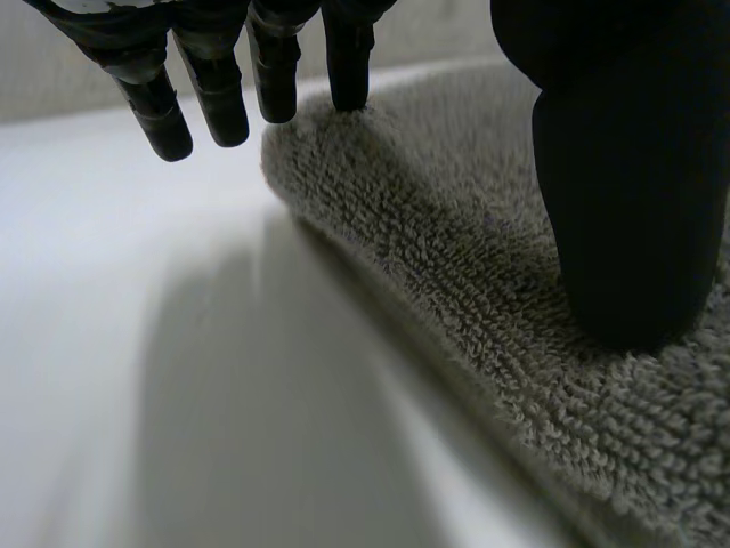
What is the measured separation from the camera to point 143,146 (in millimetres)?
485

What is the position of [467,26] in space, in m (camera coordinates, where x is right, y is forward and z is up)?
(0.150, 0.660, 0.373)

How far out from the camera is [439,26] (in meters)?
0.649

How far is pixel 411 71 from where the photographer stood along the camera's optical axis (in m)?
0.649

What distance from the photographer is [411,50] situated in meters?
0.653

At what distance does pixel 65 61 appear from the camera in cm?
53.9

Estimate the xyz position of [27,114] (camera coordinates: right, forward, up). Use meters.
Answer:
(-0.423, 0.555, 0.204)

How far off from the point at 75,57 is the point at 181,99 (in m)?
0.124

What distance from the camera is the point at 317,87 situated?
609mm

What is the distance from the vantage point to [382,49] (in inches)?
25.23

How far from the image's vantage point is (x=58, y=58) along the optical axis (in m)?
0.536

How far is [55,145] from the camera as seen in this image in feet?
1.581

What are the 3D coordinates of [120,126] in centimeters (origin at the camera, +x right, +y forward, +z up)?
(-28.8, 52.0, 17.8)
